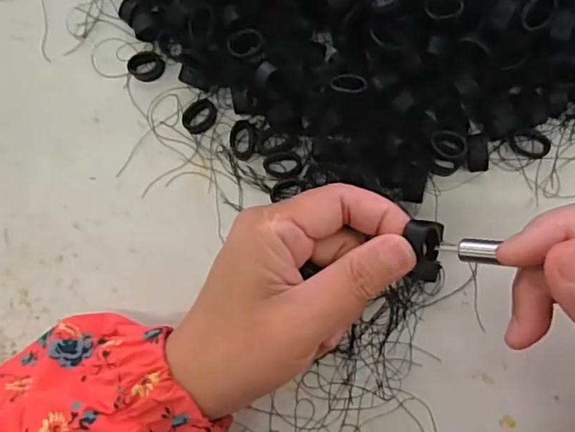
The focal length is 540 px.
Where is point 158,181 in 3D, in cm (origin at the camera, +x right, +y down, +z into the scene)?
(-7.7, -2.0, 32.7)

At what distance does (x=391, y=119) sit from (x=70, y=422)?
0.21 m

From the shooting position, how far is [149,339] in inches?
9.46

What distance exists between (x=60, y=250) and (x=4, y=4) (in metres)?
0.16

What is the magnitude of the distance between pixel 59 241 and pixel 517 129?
0.885 ft

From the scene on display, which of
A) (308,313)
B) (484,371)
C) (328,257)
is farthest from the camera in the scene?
(484,371)

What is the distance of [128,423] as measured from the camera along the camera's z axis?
0.729 feet

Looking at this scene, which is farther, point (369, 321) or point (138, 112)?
point (138, 112)

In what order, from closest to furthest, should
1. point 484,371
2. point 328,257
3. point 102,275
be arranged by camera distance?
point 328,257
point 484,371
point 102,275

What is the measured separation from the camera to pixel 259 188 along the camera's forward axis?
12.56 inches

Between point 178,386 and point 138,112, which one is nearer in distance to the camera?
point 178,386

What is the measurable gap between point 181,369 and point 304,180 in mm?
132

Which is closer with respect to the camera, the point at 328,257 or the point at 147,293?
the point at 328,257

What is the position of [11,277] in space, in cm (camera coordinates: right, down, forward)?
(-16.6, 3.7, 32.8)

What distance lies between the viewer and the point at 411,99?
0.957 ft

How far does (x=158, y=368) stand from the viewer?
227 mm

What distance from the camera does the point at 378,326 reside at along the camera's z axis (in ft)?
0.97

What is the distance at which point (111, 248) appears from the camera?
0.32m

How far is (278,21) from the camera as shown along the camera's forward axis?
305mm

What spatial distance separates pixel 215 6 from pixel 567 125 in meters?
0.21

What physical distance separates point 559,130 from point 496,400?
0.15m

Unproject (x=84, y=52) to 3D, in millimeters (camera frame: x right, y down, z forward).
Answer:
(-126, -102, 347)

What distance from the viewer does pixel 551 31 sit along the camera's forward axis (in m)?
0.27
